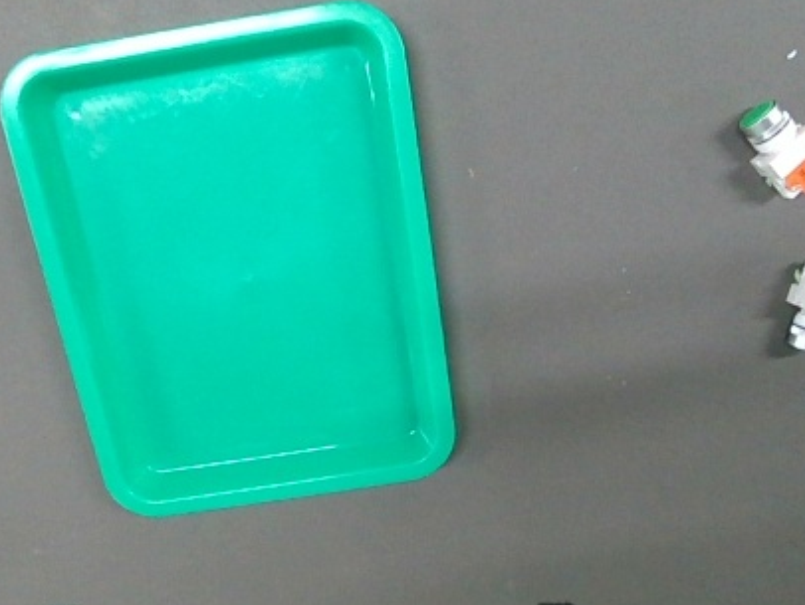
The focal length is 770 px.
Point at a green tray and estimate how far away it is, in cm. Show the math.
Pixel: (223, 177)
Opposite edges: (193, 28), (274, 498)
Apparent span = sqrt((274 - 193)^2 + (498 - 28)^2) = 477 px
Actual span: about 32.7 cm
Depth = focal length * actual span / apparent span = 770 * 32.7 / 477 = 52.8 cm
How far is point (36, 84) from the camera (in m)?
0.491
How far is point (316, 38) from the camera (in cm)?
49.3
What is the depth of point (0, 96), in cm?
51.2
